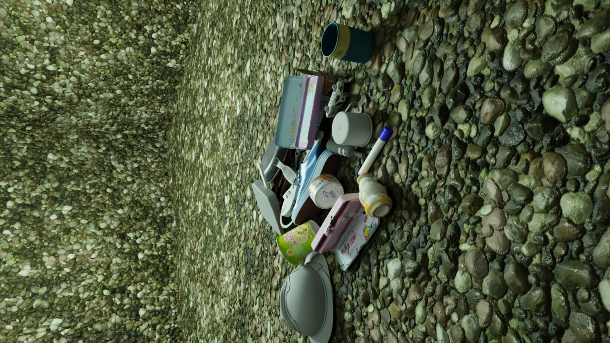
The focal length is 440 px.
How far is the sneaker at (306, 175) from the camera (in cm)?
121.7
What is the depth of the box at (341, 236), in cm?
105.5
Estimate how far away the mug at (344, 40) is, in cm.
108.5
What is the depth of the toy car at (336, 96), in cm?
115.7
